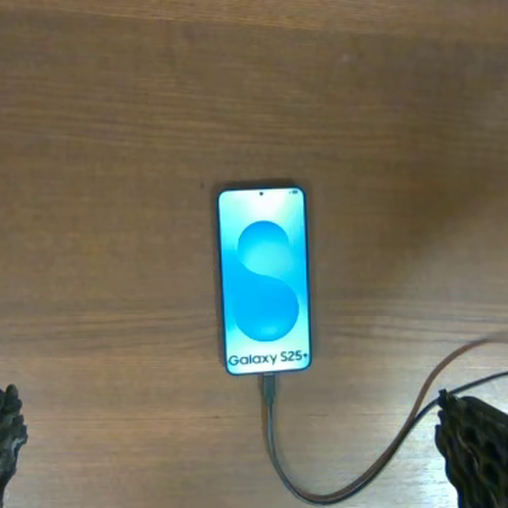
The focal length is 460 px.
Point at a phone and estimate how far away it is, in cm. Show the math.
Pixel: (261, 213)
Edges: (260, 188), (269, 371)
Size in the image = sqrt((269 - 260)**2 + (371 - 188)**2) = 183 px
Actual size ~ 15.7 cm
Distance from the camera = focal length * actual size / size in the image = 460 * 15.7 / 183 = 39.5 cm
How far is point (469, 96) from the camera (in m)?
0.411
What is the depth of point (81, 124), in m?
0.374
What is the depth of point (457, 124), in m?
0.411
